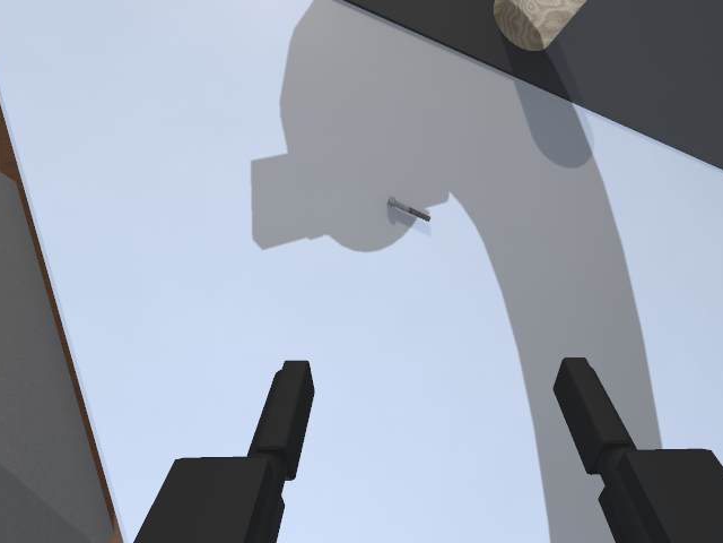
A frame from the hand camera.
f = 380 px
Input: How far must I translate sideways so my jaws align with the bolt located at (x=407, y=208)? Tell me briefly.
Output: My estimate is 0.3 inches to the left.
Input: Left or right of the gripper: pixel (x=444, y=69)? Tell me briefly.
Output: right
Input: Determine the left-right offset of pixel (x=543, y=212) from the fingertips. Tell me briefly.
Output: 2.8 inches to the right, more or less.
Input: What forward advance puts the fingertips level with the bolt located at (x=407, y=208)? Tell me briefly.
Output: The bolt located at (x=407, y=208): 3.7 inches.
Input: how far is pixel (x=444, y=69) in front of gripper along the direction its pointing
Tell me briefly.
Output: Around 6.5 inches forward.
